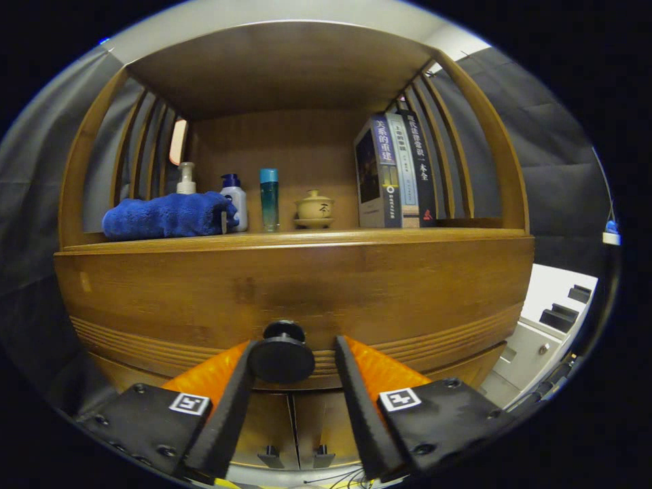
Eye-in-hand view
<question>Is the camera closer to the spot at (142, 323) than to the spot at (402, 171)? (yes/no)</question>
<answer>Yes.</answer>
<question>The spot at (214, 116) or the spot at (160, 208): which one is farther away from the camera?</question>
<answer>The spot at (214, 116).</answer>
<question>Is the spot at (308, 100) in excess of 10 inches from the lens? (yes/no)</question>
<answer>Yes.</answer>
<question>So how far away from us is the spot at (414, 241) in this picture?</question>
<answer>6.6 inches.</answer>
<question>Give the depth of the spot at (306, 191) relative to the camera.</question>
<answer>20.5 inches.</answer>
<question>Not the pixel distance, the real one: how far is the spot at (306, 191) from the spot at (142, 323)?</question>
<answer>18.1 inches.</answer>
